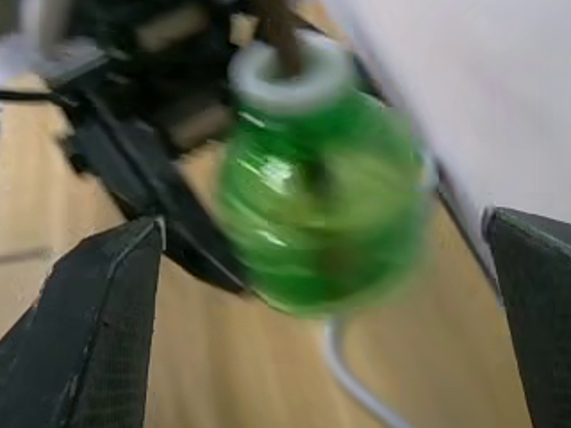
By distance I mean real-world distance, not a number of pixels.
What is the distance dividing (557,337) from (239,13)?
138 millimetres

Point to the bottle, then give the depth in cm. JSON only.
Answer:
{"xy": [322, 198], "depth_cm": 12.8}

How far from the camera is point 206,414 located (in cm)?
38.7

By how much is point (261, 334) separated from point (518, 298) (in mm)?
323

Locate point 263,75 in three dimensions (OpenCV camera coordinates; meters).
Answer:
(-0.004, -0.025, 0.125)

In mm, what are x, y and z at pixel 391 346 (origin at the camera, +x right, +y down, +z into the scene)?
(58, 73, 393)

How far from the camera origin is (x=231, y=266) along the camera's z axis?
0.149 meters

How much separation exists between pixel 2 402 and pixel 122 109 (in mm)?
133

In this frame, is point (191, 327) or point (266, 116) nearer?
point (266, 116)

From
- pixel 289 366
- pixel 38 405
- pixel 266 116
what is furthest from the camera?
pixel 289 366

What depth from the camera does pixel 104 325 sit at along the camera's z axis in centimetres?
7.3

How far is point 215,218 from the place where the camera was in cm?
15.4

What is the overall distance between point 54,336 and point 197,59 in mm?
137

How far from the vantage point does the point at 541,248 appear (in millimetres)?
89

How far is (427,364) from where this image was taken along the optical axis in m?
0.381

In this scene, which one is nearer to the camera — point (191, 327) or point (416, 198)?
point (416, 198)

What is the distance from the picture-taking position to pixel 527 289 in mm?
96

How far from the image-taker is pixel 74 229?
45.7 cm
